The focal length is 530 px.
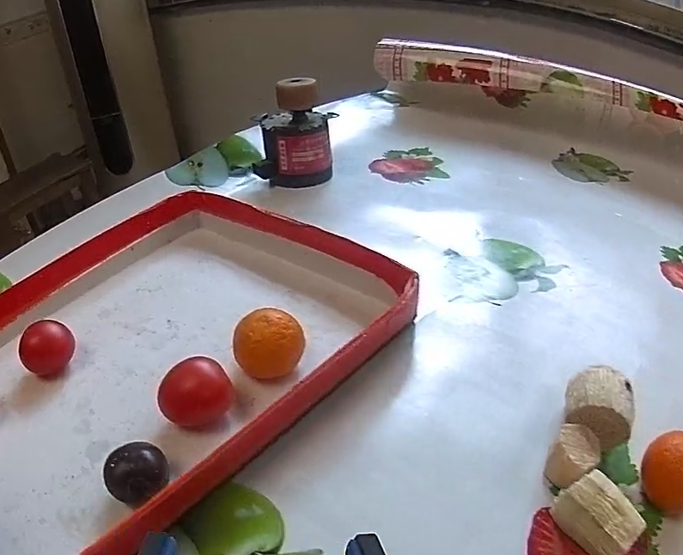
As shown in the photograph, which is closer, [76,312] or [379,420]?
[379,420]

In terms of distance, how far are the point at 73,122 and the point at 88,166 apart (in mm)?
663

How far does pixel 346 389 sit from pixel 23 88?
2.17 metres

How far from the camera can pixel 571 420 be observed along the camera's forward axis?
0.707 ft

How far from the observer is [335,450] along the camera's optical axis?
0.730 ft

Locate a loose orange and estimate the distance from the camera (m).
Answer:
[678, 471], 0.178 m

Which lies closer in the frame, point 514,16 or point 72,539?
point 72,539

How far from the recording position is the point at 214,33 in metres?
1.83

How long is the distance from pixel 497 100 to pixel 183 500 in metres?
0.58

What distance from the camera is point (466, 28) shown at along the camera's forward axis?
132.5cm

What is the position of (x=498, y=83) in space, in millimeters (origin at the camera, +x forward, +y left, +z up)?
(539, -175, 219)

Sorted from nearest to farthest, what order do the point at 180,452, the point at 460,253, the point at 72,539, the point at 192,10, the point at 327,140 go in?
the point at 72,539 → the point at 180,452 → the point at 460,253 → the point at 327,140 → the point at 192,10

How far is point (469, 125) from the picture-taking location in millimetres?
589

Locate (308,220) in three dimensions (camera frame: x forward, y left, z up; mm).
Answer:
(403, 24, 44)

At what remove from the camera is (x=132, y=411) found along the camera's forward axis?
0.24m

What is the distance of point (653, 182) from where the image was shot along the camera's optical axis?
48.8 centimetres

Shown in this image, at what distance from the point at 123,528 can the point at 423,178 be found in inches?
15.03

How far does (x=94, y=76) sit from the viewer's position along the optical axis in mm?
1708
